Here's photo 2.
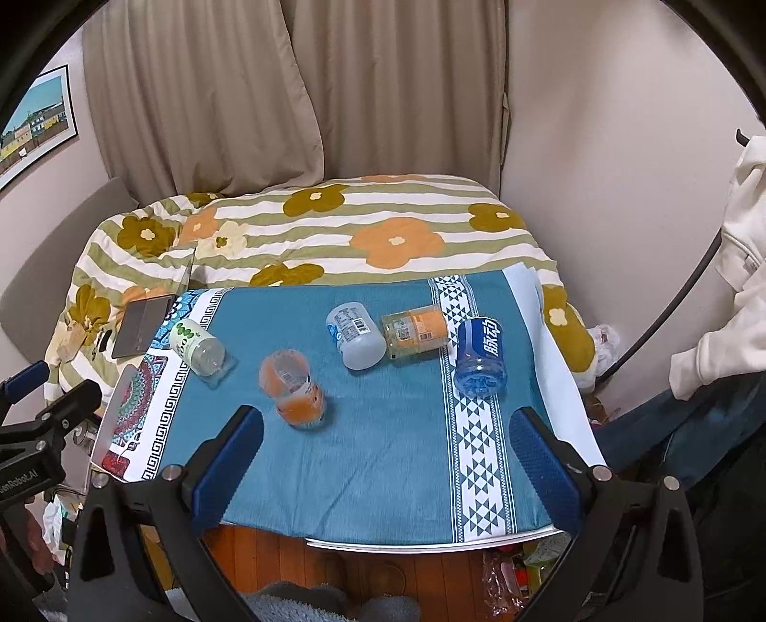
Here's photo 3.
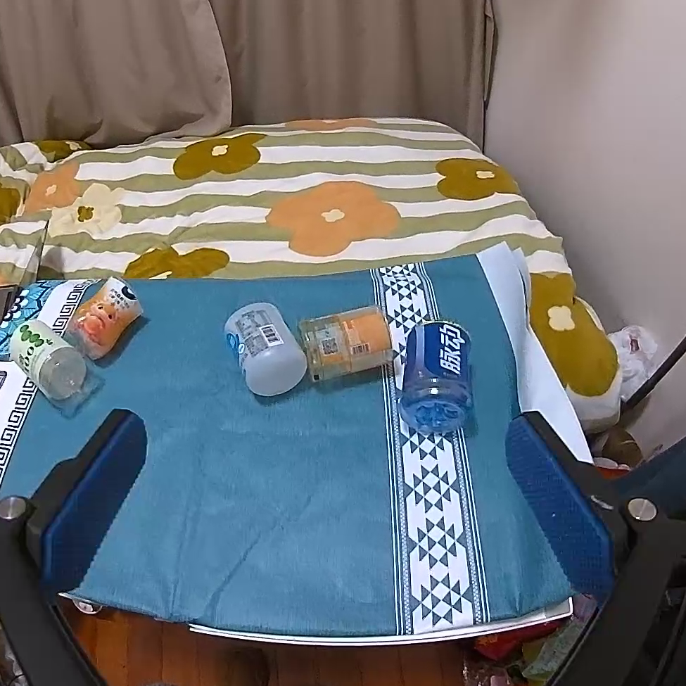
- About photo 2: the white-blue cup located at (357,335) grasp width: 56 mm
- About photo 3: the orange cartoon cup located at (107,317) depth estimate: 435 mm
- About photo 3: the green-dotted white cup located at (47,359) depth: 373 mm
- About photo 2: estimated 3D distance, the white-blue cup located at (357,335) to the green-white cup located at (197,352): 230 mm
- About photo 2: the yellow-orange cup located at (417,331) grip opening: 80 mm
